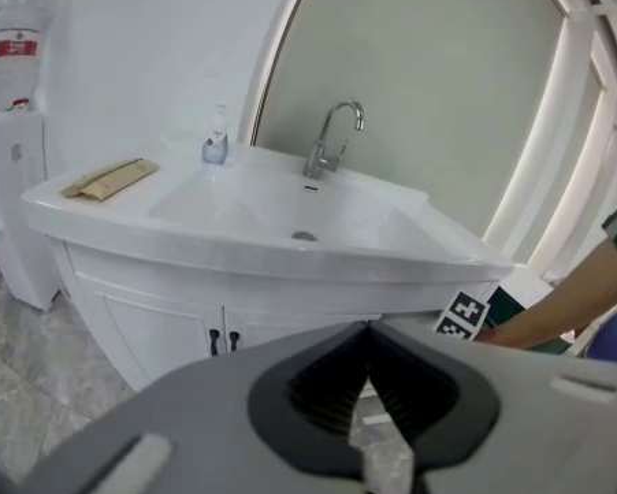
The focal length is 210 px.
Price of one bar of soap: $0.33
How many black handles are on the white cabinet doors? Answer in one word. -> Two
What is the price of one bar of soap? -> $0.33
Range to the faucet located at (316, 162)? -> I'd say 60.3 centimetres.
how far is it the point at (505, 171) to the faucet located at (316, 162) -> About 122.6 centimetres.
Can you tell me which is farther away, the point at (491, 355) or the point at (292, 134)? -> My answer is the point at (292, 134).
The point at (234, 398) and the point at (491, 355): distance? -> Just about 8.5 centimetres.
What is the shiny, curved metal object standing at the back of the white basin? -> It is a faucet.
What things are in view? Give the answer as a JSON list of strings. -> ["sink", "faucet", "clear bottle", "flat brown packet", "white cabinet", "water jug", "black and white marker", "person's arm", "gripper"]
